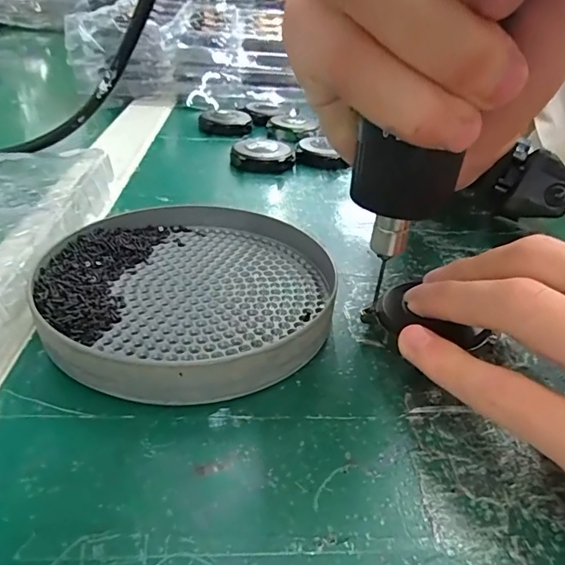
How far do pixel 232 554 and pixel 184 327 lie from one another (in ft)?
0.274

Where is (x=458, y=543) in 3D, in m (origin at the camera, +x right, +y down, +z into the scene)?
(0.046, 0.068, 0.110)

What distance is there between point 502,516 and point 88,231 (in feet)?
0.623

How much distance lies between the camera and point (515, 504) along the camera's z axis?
0.395 feet

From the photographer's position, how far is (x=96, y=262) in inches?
7.72

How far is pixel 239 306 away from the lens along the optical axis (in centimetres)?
18.1

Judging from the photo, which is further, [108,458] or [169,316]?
[169,316]

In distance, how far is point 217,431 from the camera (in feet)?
0.457

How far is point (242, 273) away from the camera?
202mm

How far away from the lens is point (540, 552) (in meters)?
0.109

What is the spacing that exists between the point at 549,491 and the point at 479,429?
1.03 inches

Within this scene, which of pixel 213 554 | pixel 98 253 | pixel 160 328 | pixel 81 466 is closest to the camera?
pixel 213 554

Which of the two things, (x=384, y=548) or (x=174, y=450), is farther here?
(x=174, y=450)

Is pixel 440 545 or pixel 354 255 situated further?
pixel 354 255

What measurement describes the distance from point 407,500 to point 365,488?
0.039 feet

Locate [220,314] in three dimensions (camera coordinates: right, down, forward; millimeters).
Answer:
(-24, 14, 177)

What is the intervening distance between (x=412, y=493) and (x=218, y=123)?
13.70 inches

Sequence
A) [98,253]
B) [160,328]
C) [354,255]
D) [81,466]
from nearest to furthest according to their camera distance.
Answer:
[81,466]
[160,328]
[98,253]
[354,255]

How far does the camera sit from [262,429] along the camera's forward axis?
0.460ft

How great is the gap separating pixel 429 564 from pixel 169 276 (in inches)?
5.68

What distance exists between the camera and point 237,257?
216 millimetres

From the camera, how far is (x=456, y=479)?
5.03 inches

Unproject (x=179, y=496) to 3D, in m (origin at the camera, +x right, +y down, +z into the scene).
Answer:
(-0.028, 0.059, 0.119)
